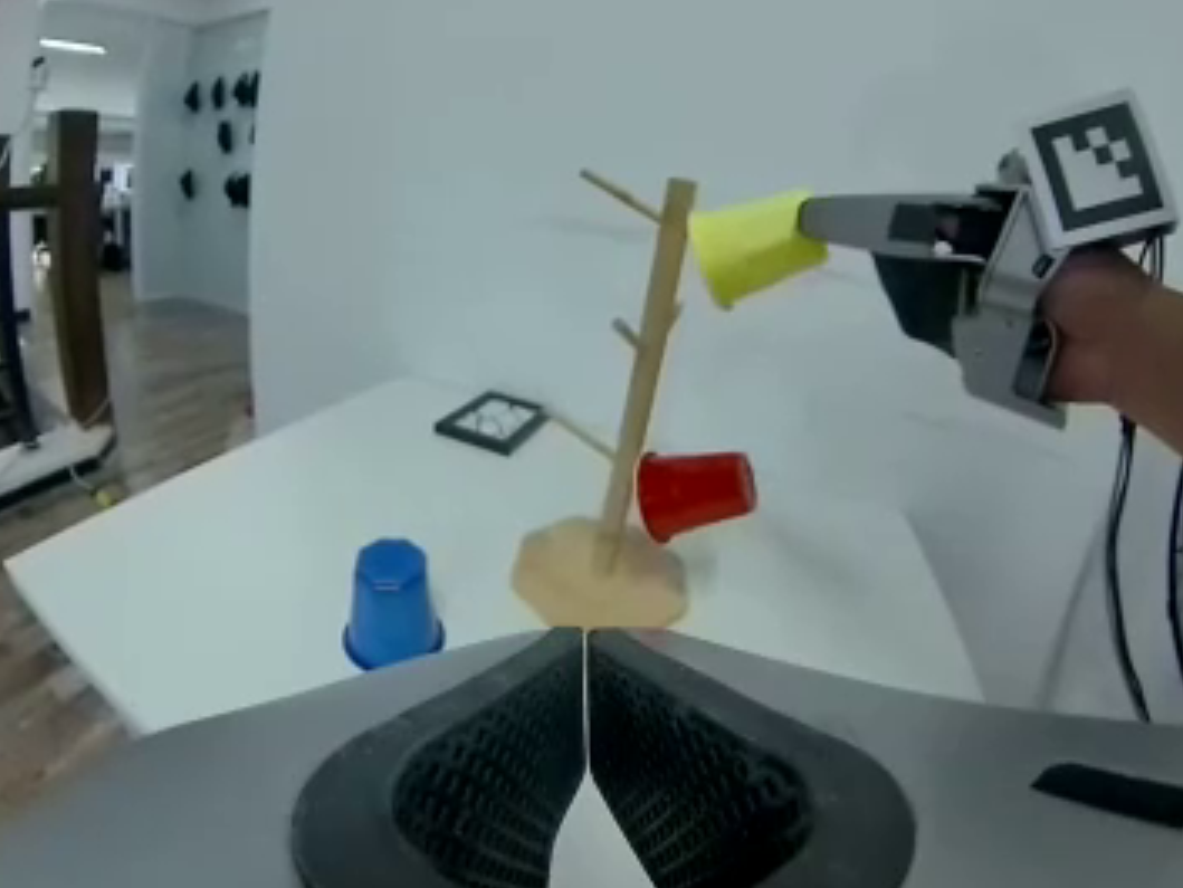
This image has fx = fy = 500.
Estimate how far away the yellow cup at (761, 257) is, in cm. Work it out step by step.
Actual size ≈ 5.3 cm
Endpoints: (746, 205), (770, 286)
Apparent size = sqrt((770 - 746)^2 + (286 - 205)^2) = 84 px
Distance from the camera = focal length * actual size / apparent size = 500 * 5.3 / 84 = 31.5 cm
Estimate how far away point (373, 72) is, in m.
0.71
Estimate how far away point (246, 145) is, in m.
3.19
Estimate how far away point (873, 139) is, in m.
0.52
